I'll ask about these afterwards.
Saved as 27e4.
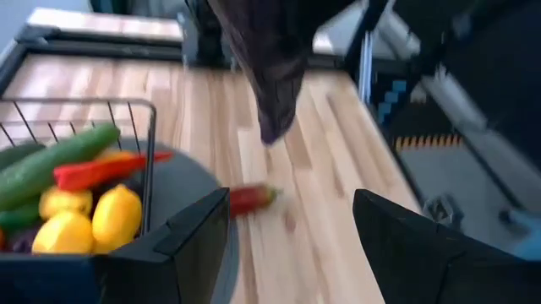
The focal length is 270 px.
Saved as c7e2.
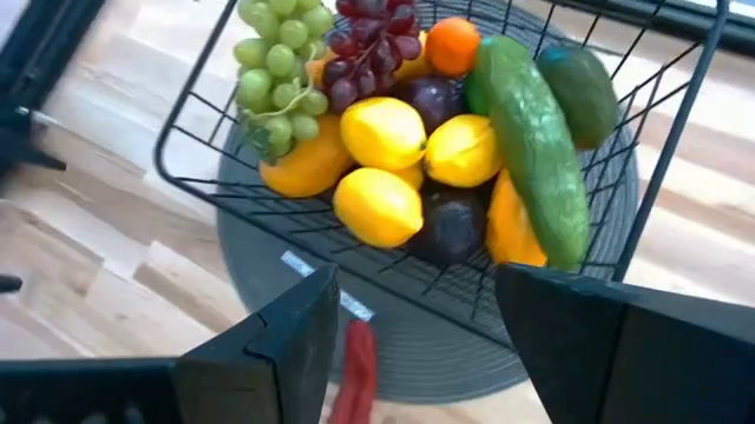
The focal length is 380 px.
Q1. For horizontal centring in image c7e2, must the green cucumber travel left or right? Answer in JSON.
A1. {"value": "left"}

